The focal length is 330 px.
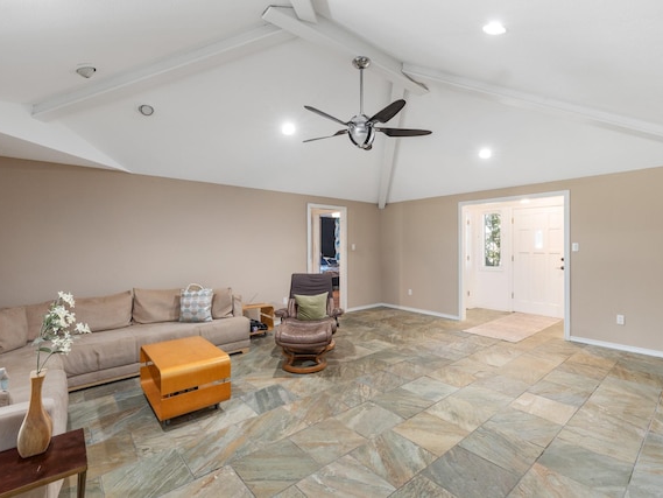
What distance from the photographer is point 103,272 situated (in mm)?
4141

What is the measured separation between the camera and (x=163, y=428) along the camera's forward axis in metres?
2.56

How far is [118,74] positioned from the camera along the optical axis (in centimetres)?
290

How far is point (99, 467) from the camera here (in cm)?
212

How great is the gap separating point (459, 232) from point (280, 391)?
166 inches

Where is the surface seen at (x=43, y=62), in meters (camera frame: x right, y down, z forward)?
(-2.12, -1.38, 2.45)

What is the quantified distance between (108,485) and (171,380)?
28.2 inches

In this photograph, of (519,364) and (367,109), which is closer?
(519,364)

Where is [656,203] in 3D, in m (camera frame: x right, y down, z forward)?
(3.95, -0.55, 3.89)

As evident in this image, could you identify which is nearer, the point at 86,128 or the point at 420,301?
the point at 86,128

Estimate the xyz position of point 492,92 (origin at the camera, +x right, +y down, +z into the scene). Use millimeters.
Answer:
(1682, -1632, 3380)

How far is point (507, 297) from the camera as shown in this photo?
21.7ft

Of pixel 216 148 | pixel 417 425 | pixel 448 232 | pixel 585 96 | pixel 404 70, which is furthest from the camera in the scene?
pixel 448 232

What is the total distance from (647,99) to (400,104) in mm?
2134

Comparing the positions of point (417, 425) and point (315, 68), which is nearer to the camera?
point (417, 425)

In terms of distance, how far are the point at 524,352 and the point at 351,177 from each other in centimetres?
387

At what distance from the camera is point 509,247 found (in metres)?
6.61

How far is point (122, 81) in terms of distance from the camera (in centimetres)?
292

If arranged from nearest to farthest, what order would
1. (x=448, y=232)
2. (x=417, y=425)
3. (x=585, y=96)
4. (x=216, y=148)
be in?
1. (x=417, y=425)
2. (x=585, y=96)
3. (x=216, y=148)
4. (x=448, y=232)

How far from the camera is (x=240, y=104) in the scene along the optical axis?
3.75 m

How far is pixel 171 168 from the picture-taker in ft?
14.7

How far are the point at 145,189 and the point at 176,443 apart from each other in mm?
3305

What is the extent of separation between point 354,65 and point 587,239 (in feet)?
12.7
